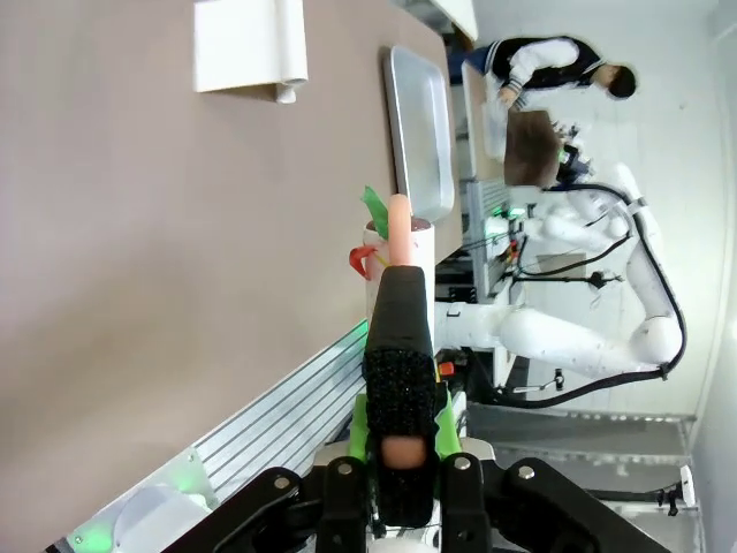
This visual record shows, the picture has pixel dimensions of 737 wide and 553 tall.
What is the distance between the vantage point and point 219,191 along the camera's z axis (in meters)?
0.40

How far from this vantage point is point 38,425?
0.23m

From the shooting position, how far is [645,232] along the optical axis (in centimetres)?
83.1

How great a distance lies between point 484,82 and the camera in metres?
2.15

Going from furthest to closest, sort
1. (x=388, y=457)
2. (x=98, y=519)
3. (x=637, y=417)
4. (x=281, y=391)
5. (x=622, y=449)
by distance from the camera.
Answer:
(x=637, y=417), (x=622, y=449), (x=281, y=391), (x=98, y=519), (x=388, y=457)

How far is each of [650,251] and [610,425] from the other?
3.60 metres

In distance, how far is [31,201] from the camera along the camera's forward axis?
0.759 ft

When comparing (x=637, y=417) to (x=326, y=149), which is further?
(x=637, y=417)

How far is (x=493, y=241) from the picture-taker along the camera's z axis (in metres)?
2.07

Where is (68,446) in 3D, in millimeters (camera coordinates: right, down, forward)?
(-241, 131, 257)

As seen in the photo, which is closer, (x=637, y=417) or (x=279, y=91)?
(x=279, y=91)

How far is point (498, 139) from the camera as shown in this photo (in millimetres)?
2145

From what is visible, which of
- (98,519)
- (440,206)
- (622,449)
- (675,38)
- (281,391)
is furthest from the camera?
(622,449)

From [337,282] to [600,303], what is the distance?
342.0cm

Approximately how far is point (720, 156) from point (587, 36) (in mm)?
1554

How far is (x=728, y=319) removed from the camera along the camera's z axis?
8.800ft

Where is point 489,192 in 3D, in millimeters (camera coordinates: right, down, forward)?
(675, -499, 2223)

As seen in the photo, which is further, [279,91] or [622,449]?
[622,449]

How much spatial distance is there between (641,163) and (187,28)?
3.70m

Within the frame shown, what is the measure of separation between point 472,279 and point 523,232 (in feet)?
1.39

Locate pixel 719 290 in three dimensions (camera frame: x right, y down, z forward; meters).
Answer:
(3.124, 0.071, 2.790)

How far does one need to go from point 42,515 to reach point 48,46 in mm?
371

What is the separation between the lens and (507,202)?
2.64m
